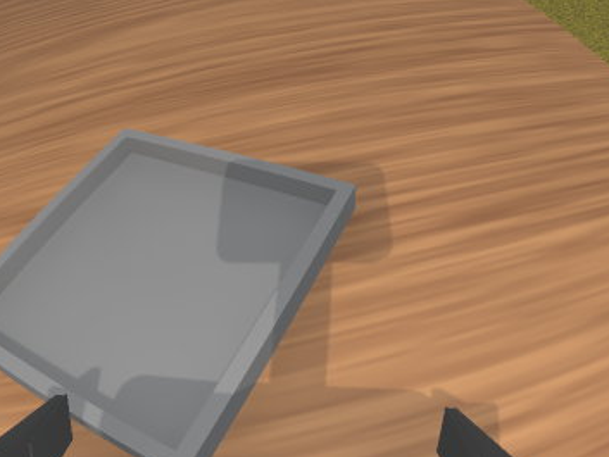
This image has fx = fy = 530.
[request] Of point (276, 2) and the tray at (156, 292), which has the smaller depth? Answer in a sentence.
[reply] Weighing point (276, 2) against the tray at (156, 292) for camera distance, the nearer is the tray at (156, 292).
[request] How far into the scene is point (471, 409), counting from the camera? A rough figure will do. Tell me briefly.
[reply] The distance between the lens and point (471, 409) is 16 centimetres.
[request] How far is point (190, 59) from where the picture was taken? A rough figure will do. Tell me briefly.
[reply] Point (190, 59) appears at a camera distance of 32 centimetres.
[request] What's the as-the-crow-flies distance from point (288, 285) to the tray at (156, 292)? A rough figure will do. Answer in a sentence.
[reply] As the crow flies, point (288, 285) to the tray at (156, 292) is 5 centimetres.
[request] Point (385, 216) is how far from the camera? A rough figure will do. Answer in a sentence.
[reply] In this image, the depth of point (385, 216) is roughly 22 centimetres.
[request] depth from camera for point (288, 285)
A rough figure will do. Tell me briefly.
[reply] The depth of point (288, 285) is 18 centimetres.
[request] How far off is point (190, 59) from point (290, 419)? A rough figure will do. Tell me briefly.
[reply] The straight-line distance between point (290, 419) and point (190, 59) is 25 centimetres.
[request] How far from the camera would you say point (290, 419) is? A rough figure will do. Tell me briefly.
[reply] The camera sees point (290, 419) at a depth of 16 centimetres.
